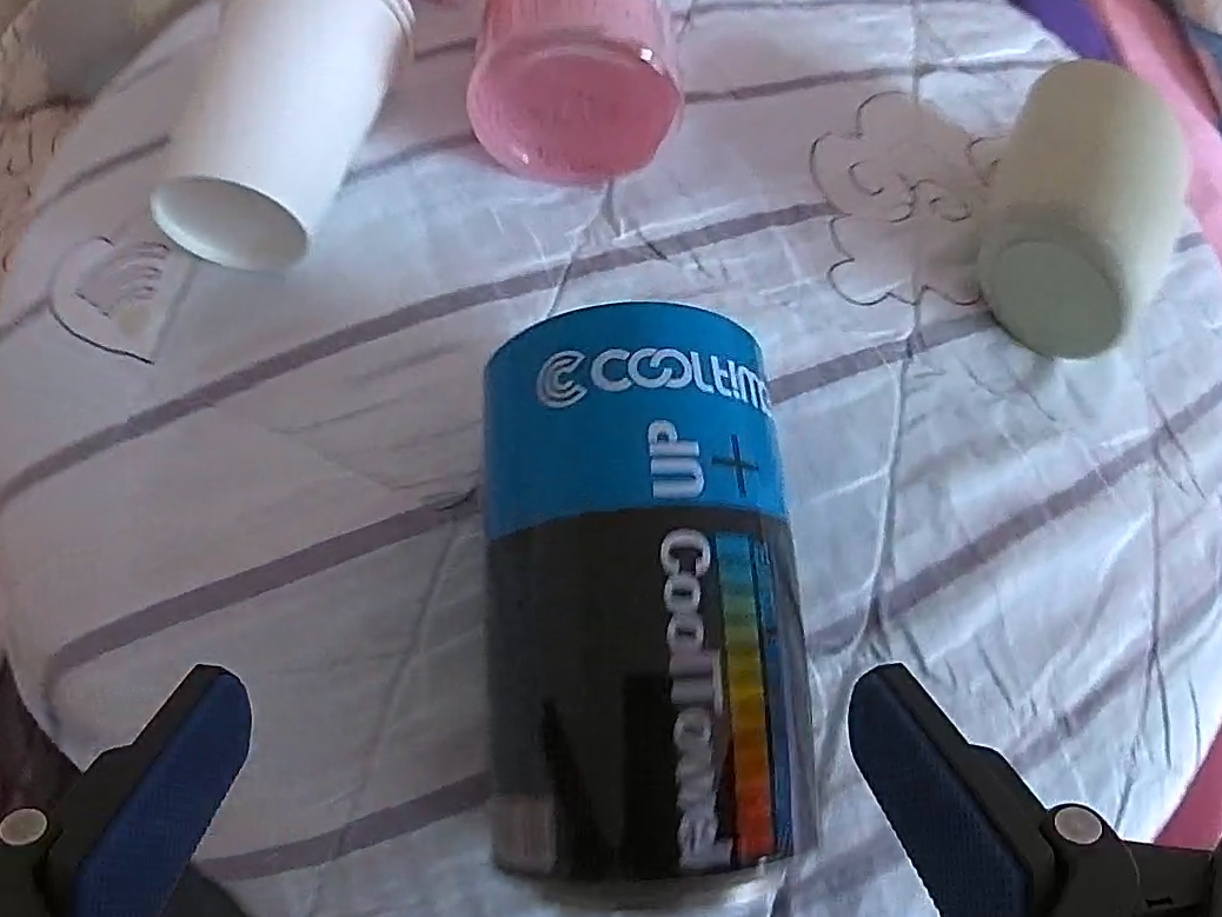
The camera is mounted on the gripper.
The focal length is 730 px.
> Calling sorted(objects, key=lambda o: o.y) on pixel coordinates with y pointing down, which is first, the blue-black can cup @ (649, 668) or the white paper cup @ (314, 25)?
The white paper cup
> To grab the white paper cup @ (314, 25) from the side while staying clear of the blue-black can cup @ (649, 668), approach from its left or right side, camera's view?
Left
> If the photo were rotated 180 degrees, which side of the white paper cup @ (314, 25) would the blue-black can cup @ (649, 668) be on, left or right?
Left
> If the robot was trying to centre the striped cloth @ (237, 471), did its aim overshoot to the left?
No
